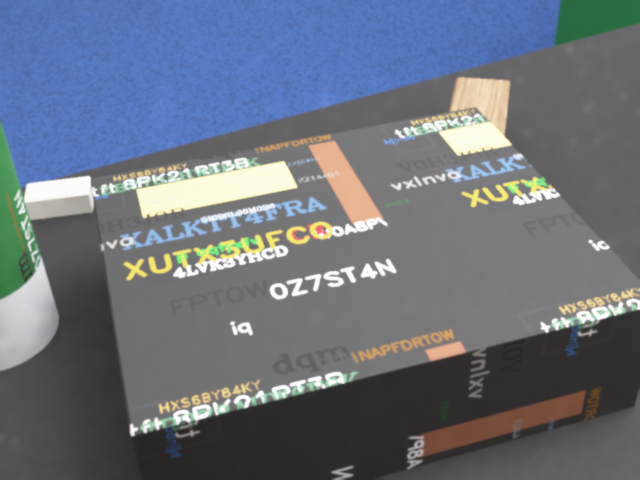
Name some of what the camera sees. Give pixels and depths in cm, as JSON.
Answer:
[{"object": "box", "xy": [358, 304], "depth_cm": 34.4}]

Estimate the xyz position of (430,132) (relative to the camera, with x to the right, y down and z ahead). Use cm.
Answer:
(5.8, -5.6, 44.9)

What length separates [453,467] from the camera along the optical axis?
353mm

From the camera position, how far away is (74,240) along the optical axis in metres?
0.489

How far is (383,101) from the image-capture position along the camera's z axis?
0.607m

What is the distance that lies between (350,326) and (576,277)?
0.097 metres

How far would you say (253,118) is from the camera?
236.7cm

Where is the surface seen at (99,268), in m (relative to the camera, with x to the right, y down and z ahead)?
(-0.120, 0.015, 0.468)

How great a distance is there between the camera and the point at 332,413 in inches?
12.56

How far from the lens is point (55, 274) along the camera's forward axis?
465mm

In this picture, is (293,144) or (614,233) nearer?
(293,144)

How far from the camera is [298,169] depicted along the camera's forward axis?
425 mm

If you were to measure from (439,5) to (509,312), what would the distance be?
2.762m

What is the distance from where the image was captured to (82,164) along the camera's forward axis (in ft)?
7.247

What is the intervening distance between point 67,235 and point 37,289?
92 millimetres

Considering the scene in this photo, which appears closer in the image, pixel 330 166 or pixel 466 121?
pixel 330 166

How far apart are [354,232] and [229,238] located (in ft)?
0.182

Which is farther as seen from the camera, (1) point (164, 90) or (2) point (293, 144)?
(1) point (164, 90)
